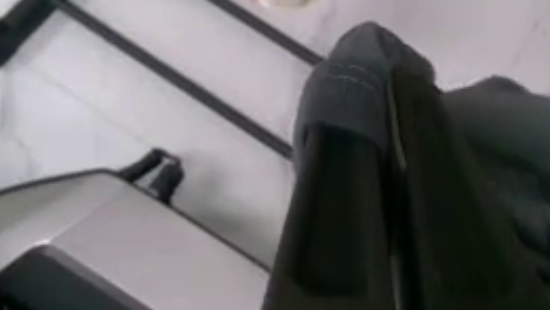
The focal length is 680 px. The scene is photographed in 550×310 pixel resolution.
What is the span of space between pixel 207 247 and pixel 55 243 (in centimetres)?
14.2

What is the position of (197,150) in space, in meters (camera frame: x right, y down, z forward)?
(-0.109, -0.009, 0.974)

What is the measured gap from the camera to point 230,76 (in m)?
1.009

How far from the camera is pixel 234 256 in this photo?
0.675 meters

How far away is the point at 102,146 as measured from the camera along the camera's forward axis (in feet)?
3.182

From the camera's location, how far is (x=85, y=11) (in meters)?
1.019

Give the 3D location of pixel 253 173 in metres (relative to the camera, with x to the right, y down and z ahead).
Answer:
(-0.028, 0.024, 0.968)

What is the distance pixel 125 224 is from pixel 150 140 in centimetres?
31.3

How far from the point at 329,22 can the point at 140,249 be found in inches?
20.62

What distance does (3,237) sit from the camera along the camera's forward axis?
669mm

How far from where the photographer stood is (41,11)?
1.008m

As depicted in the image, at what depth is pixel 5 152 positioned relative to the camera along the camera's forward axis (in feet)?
3.158

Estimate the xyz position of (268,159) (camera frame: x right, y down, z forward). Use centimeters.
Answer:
(-0.8, 0.3, 97.5)

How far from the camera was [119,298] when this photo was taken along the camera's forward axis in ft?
2.133

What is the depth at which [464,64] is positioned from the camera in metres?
1.034
